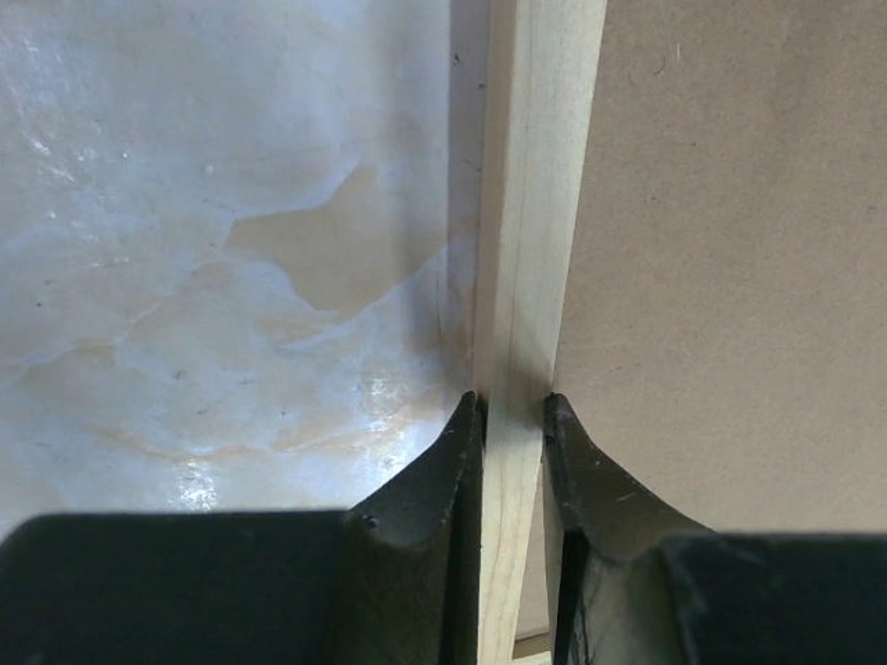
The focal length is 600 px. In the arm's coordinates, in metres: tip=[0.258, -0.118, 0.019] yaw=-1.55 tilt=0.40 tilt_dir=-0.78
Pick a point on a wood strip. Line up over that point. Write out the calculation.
Wood strip: at (545, 31)
Spot straight below the gripper: (517, 410)
Offset right in the image ≈ 0.004 m
Offset up in the image ≈ 0.086 m
Image right, in the arm's axes = (cos(yaw), sin(yaw)) = (cos(-1.55), sin(-1.55)) = (0.021, -1.000)
Image up, in the arm's axes = (-sin(yaw), cos(yaw)) = (1.000, 0.021)
Move = offset right × image right + offset up × image up = 0.004 × (0.021, -1.000) + 0.086 × (1.000, 0.021) = (0.086, -0.002) m
Goal = tip + move = (0.258, -0.118) + (0.086, -0.002) = (0.344, -0.120) m
Distance to move = √(0.086² + (-0.002)²) = 0.086 m
Already lined up (within 0.02 m)? 0.086 ≥ 0.02, so no
